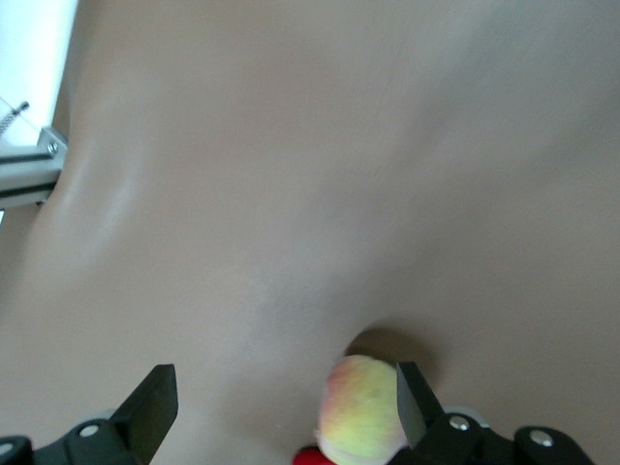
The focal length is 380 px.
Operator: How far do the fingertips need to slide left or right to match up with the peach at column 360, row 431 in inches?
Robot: Roughly 1.8 inches right for the peach at column 360, row 431.
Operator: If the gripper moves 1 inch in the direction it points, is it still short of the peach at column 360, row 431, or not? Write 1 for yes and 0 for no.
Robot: 1
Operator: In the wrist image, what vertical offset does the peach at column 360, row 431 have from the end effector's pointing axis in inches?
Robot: Jog 3.6 inches down.
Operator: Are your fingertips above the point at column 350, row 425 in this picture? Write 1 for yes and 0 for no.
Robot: 1.
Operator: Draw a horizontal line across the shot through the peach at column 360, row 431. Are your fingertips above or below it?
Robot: The fingertips appear above the peach at column 360, row 431 in the shot.
